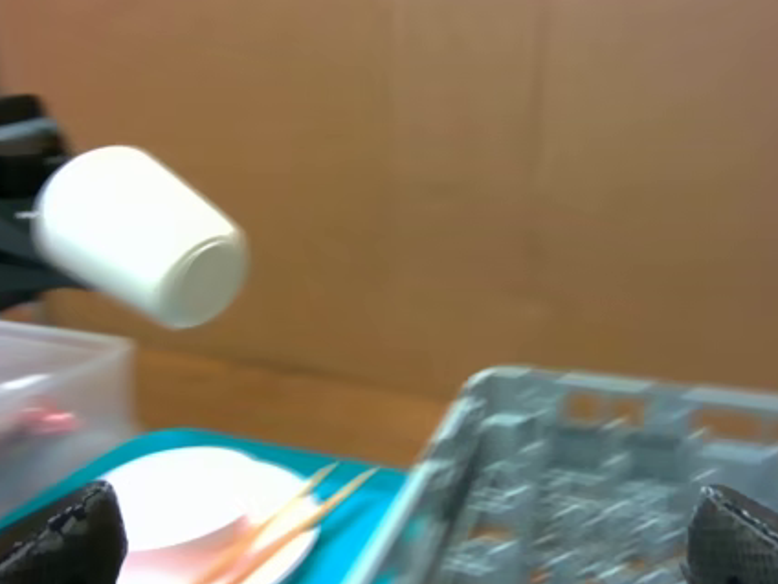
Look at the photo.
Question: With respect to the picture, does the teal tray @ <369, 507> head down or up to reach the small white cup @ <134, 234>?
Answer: up

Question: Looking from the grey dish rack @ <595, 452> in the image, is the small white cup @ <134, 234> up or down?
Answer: up

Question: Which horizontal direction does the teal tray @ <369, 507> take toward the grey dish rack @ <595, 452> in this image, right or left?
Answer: right

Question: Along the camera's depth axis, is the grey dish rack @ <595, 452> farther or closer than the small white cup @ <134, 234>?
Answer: farther

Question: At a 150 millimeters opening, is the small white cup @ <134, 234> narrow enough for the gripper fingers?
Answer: yes

